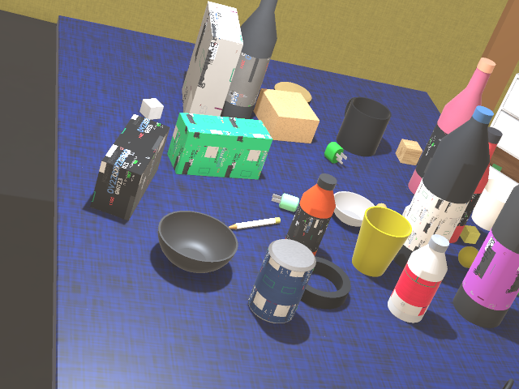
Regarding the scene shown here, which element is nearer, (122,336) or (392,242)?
(122,336)

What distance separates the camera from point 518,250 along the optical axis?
1.469 meters

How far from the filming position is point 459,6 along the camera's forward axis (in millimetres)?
4110

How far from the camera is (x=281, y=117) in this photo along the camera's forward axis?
6.052 feet

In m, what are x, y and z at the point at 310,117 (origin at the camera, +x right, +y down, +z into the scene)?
(0.104, -0.157, 1.881)

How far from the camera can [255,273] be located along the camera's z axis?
1482mm

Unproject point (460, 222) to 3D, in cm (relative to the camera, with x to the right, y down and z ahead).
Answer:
(37.3, 5.2, 172.4)

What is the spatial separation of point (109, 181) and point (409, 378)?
55.3cm

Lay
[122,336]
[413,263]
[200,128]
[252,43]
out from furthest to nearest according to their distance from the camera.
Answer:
[252,43], [200,128], [413,263], [122,336]

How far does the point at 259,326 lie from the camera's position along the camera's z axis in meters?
1.378

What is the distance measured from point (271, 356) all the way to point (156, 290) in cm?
19.6

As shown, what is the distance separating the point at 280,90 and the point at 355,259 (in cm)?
54.7

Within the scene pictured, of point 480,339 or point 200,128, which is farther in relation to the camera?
point 200,128

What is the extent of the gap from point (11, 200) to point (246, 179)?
1383 mm

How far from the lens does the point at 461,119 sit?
1.763 m

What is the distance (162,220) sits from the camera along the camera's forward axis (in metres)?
1.440

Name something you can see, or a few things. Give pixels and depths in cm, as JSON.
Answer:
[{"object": "bowl", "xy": [351, 207], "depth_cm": 173.0}, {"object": "box", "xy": [286, 116], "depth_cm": 185.1}]

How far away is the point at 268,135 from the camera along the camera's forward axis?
168.5cm
